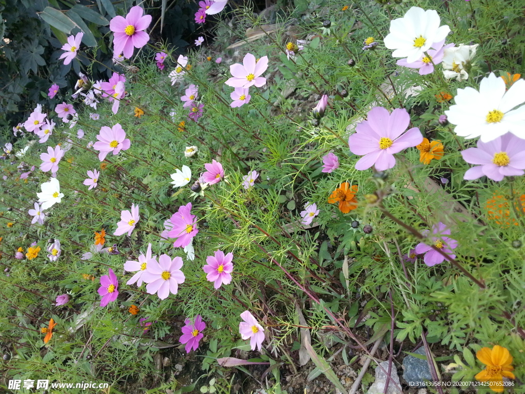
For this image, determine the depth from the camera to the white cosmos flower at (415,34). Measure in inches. Close to 21.6 in.
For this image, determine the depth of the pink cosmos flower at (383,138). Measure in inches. Close to 19.2 in.
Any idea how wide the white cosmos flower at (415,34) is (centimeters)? It's about 7.0 cm across.
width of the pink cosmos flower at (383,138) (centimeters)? Just about 7.5 cm.
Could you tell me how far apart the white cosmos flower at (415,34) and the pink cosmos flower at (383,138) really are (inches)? My estimate is 6.1 in.
